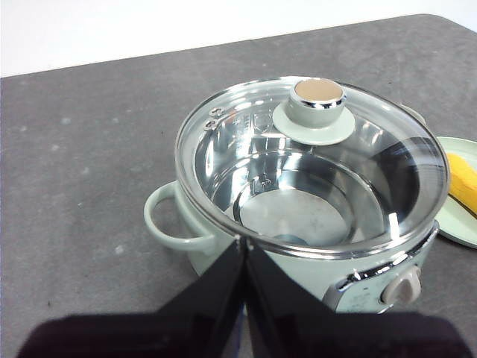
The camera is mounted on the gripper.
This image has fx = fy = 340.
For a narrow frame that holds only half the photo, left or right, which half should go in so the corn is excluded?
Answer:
Left.
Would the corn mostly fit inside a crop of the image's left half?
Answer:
No.
